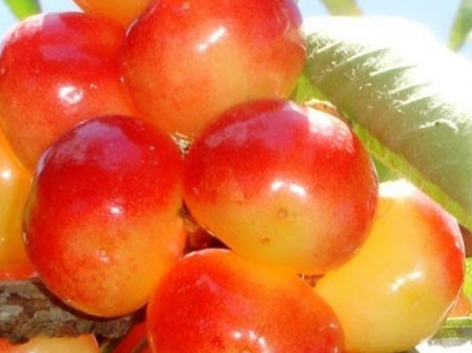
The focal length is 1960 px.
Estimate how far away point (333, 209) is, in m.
0.241
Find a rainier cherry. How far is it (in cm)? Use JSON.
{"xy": [244, 340], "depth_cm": 24.0}
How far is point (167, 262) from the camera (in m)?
0.251
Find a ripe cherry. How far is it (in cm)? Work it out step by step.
Pixel: (283, 185)
Edges: (191, 148), (371, 221)
Span in pixels = sqrt((371 - 191)^2 + (221 - 148)^2) = 194 px
True span ≈ 2.4 cm
Distance = focal length * true span / span in pixels = 1960 * 2.4 / 194 = 24.2 cm
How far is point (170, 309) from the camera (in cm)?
24.3
